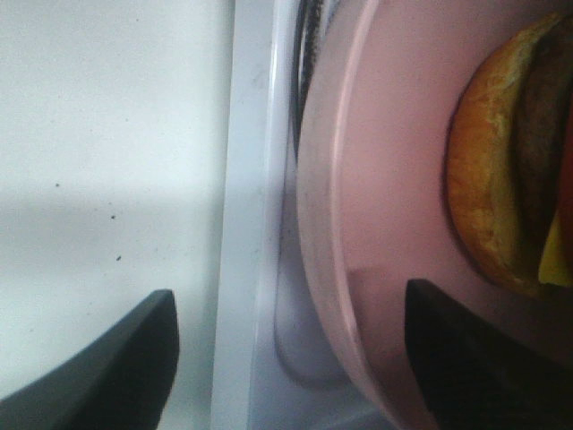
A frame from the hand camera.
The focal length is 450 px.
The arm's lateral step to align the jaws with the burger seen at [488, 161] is 74 mm right.
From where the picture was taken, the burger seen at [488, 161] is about 164 mm away.
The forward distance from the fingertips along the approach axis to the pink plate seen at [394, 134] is 57 mm.
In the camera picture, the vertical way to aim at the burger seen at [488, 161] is up.
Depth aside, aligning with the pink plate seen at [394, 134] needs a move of 40 mm right and 36 mm up.
